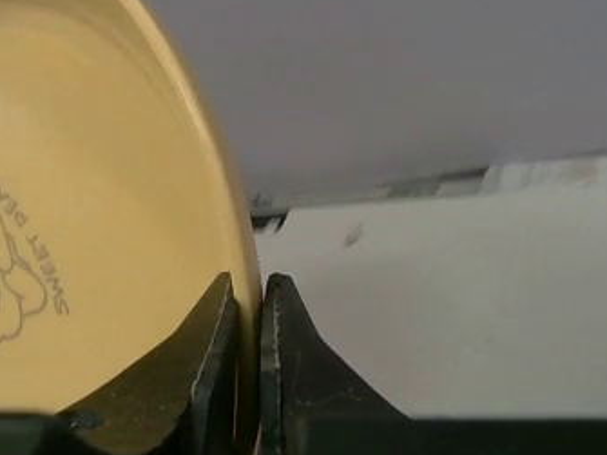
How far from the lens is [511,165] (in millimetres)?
786

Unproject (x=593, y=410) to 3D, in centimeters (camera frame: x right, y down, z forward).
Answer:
(22.8, 14.4, 56.4)

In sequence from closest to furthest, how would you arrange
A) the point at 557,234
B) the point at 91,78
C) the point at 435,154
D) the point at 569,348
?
1. the point at 91,78
2. the point at 569,348
3. the point at 557,234
4. the point at 435,154

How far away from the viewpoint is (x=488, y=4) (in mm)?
590

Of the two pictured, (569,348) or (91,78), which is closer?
(91,78)

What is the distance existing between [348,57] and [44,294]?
1.923 feet

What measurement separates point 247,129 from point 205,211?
803 mm

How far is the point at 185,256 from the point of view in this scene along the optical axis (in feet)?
0.538

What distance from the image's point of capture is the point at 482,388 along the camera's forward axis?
64.4 cm

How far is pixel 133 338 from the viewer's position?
0.569 ft

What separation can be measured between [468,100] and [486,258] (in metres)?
0.161

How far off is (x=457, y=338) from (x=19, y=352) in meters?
0.557

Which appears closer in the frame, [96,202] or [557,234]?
[96,202]

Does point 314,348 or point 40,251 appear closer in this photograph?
point 314,348

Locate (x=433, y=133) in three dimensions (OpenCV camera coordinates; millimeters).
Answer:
(145, -105, 794)

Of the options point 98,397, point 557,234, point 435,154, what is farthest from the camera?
point 435,154

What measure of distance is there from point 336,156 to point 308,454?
0.897 metres

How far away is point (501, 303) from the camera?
683 mm

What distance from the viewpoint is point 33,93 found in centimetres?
18.4

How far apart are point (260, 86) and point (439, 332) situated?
13.96 inches

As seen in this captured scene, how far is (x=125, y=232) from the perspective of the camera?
173 millimetres

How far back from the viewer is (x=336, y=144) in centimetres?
89.6

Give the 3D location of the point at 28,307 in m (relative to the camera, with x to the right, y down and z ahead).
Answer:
(-0.074, 0.021, 0.189)
